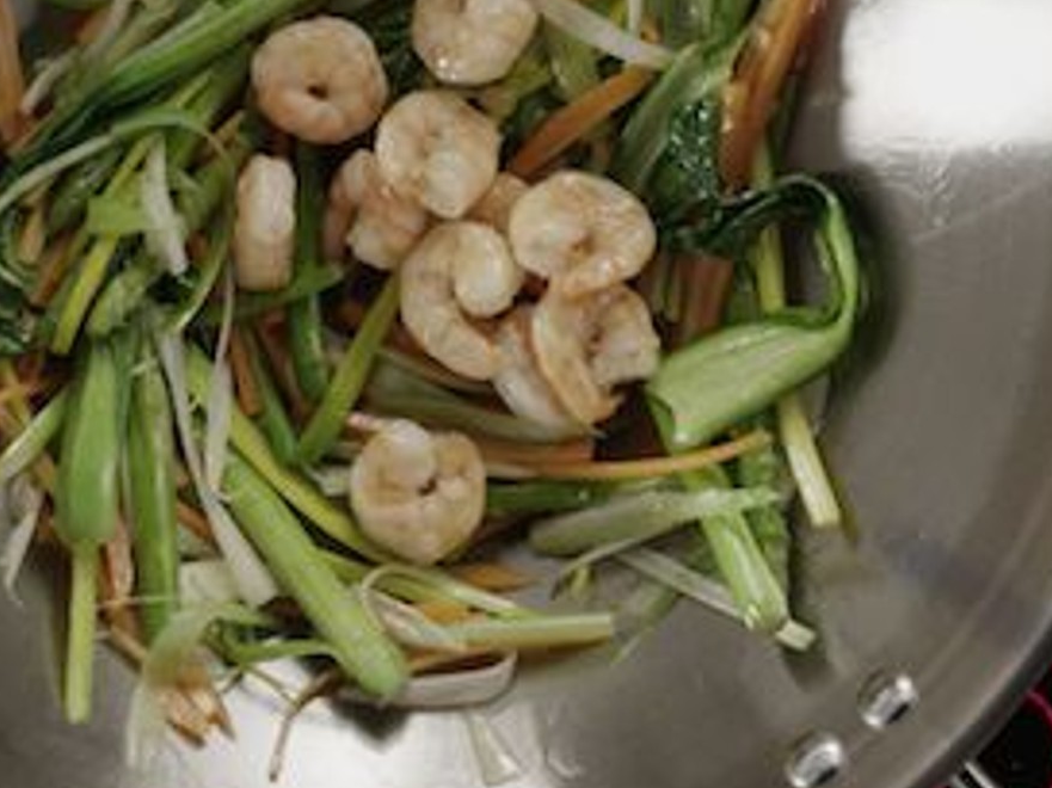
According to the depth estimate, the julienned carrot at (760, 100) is eighty-five centimetres from the camera.
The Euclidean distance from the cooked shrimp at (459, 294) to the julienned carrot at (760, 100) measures eight centimetres.
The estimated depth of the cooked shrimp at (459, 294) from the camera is eighty-three centimetres.
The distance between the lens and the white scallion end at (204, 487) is eighty-four centimetres.
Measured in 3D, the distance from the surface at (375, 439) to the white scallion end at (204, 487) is four centimetres.
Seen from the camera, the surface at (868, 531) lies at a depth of eighty-three centimetres.
